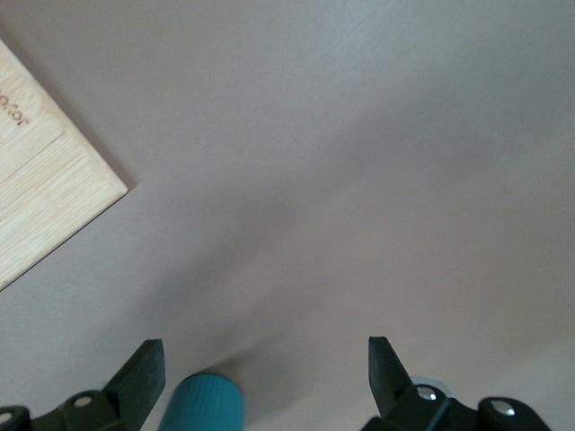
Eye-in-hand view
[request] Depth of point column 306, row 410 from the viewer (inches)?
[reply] 14.3 inches
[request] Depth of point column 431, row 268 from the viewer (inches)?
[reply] 13.1 inches
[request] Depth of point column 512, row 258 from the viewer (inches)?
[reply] 13.2 inches
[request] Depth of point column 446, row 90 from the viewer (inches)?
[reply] 11.6 inches
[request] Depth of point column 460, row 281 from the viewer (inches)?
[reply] 13.3 inches
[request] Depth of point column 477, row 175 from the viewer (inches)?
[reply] 12.4 inches
